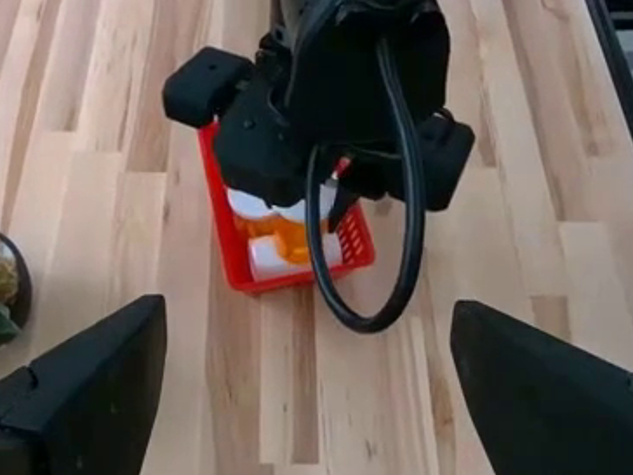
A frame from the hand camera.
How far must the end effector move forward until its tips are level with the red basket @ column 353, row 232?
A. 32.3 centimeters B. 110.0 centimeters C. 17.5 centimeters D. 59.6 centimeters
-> A
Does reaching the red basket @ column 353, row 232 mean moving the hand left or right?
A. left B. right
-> B
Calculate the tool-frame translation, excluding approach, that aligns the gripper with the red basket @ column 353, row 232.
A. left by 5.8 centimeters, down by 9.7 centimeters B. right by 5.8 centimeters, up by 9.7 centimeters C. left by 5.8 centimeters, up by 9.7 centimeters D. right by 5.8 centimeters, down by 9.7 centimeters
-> D
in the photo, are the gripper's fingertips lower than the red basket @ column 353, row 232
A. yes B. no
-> A
